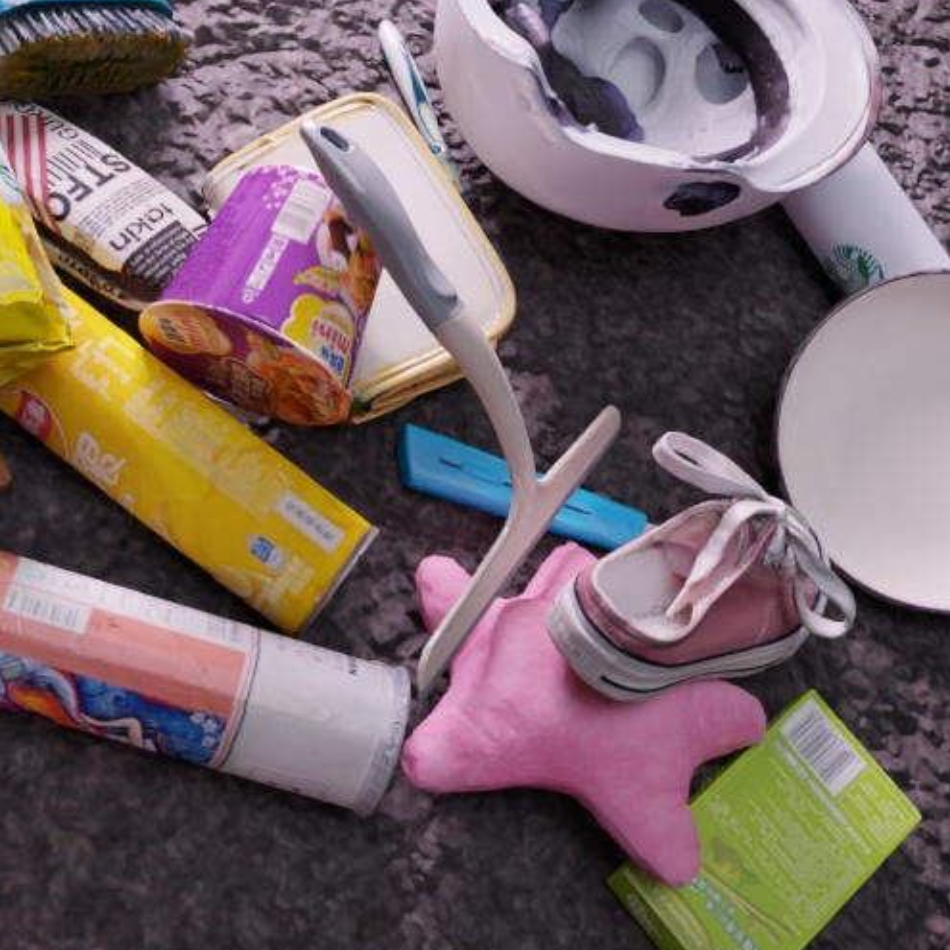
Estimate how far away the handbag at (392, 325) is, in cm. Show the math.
Endpoints: (286, 123), (455, 382)
True size ≈ 16.8 cm
Size in pixels = √((455 − 286)² + (382 − 123)²) = 309 px
Focal length ≈ 1760 px
Depth = focal length × true size / size in pixels = 1760 × 16.8 / 309 = 95.7 cm
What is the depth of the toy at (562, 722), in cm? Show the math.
Endpoints: (417, 594), (765, 730)
True size ≈ 18.5 cm
Size in pixels = √((765 − 417)² + (730 − 594)²) = 374 px
Depth = focal length × true size / size in pixels = 1760 × 18.5 / 374 = 87.1 cm
